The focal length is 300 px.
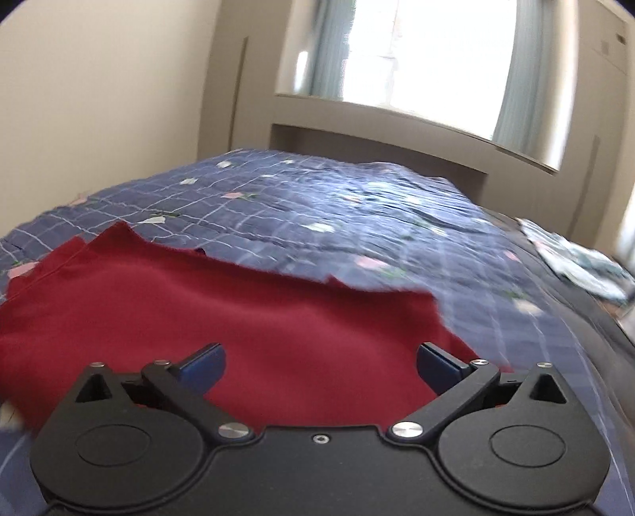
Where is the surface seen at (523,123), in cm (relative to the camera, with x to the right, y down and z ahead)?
(148.7, -110.7, 160.5)

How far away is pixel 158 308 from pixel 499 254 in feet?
1.899

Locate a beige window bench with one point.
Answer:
(377, 135)

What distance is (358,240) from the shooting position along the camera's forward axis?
0.452 meters

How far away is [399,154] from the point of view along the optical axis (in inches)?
66.52

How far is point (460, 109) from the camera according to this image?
70.80 inches

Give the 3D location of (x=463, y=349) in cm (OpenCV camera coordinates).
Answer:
(13.0, 7.1, 24.5)

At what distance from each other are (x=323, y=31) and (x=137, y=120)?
4.760 ft

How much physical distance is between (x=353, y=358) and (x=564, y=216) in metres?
2.040

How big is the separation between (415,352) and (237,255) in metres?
0.251

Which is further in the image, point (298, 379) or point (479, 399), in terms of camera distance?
point (298, 379)

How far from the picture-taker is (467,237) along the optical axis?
0.589 meters

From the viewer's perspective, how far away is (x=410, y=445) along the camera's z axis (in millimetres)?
51

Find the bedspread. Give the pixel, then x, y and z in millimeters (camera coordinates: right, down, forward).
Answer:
(377, 222), at (104, -95, 549)

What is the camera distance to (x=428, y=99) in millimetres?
1850

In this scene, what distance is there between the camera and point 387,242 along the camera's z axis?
464 mm

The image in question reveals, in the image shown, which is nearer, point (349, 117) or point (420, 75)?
point (349, 117)

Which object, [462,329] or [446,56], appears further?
[446,56]

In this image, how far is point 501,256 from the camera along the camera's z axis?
0.512 m
